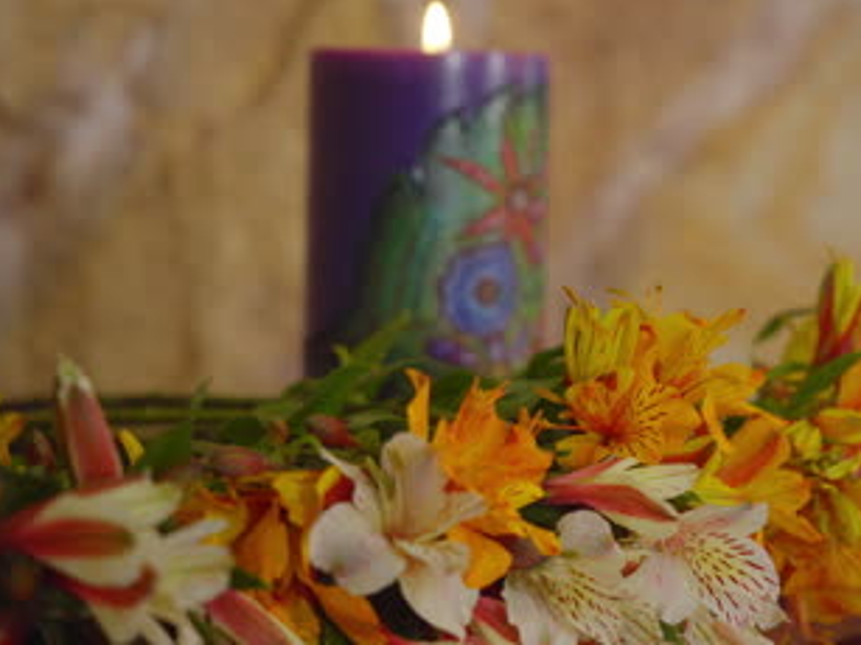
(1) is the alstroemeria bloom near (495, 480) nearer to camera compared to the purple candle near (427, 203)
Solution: Yes.
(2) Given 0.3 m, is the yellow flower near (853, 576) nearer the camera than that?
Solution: No.
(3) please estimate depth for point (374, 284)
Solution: 79.1 cm.
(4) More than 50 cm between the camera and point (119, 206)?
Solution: Yes.
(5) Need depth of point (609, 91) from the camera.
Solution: 108.0 cm.
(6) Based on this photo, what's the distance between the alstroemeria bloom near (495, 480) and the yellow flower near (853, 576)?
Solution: 12.5 cm.
